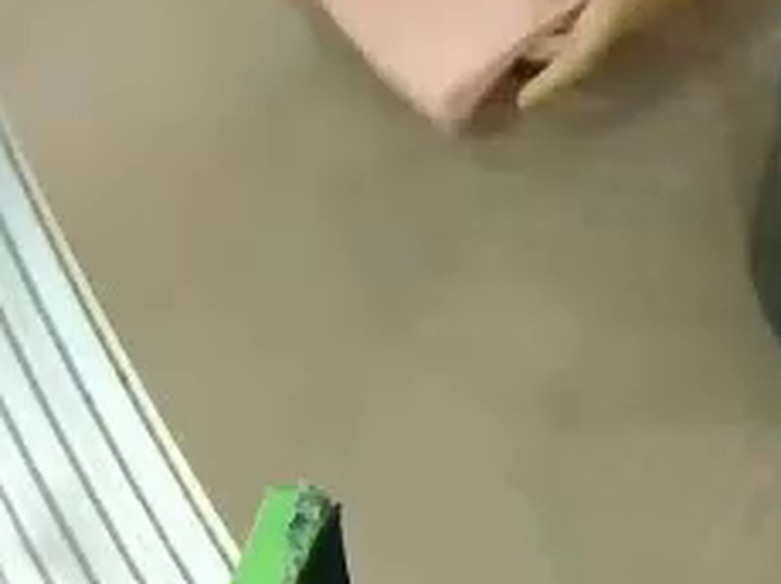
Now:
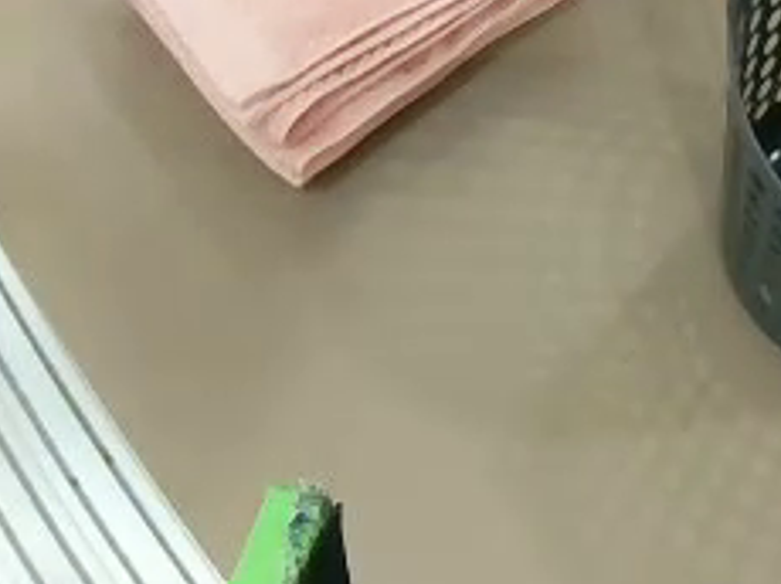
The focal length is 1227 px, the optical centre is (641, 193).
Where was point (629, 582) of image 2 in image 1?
[623, 577]
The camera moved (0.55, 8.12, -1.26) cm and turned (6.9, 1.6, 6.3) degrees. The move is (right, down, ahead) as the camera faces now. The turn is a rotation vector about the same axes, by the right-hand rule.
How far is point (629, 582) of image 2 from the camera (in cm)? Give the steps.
Match in image 1: (623, 577)
Lens distortion: too large to triangulate
Estimated depth ~ 64.0 cm
